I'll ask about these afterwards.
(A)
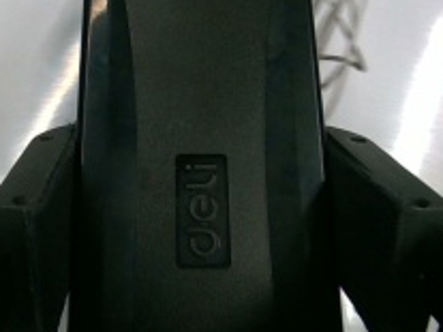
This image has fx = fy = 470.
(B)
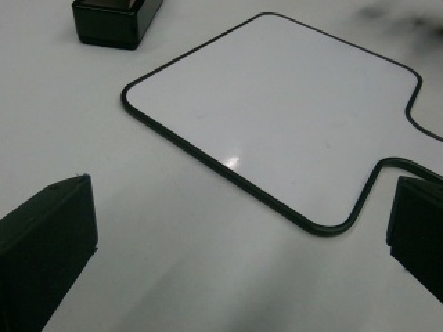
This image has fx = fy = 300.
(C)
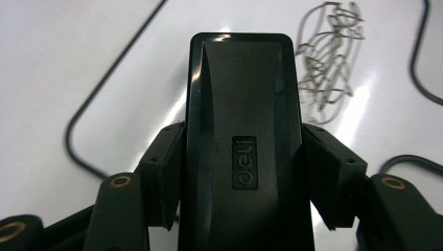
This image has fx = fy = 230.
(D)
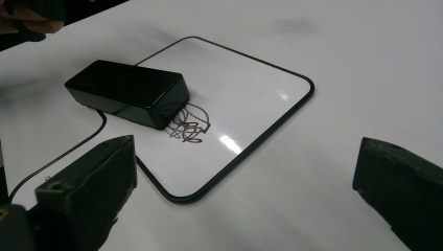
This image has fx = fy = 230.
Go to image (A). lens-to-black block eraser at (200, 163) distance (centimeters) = 8.1
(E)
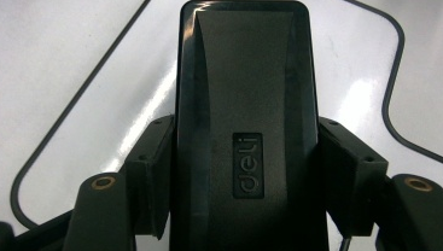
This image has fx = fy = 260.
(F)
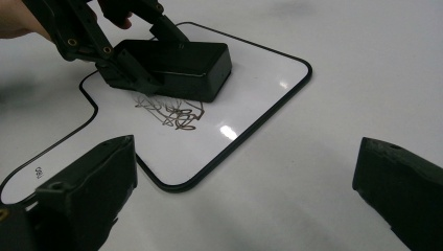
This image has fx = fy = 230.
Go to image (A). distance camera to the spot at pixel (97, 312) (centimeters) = 7.4
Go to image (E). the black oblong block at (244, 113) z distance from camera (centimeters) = 8.1
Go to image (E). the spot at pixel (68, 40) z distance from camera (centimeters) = 15.9
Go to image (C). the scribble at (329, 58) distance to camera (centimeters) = 13.9
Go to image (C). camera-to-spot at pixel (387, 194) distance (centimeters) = 5.8
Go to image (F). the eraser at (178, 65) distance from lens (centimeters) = 18.8
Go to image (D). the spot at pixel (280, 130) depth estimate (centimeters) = 18.0
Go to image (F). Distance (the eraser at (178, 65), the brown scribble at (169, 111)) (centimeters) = 3.9
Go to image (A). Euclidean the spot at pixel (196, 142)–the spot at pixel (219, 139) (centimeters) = 0.4
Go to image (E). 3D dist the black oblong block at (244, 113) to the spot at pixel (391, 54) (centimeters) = 13.6
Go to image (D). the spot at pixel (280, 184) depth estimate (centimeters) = 15.0
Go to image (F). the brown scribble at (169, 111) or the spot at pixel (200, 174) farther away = brown scribble at (169, 111)
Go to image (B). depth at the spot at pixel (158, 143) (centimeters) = 17.6
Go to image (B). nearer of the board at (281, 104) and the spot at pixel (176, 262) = spot at pixel (176, 262)
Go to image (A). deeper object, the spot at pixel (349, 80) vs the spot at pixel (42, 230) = spot at pixel (349, 80)
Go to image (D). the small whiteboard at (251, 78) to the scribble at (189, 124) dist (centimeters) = 7.9
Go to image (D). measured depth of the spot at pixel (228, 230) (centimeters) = 13.6
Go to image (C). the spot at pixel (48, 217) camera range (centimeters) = 11.4
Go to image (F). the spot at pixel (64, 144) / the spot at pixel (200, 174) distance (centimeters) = 13.1
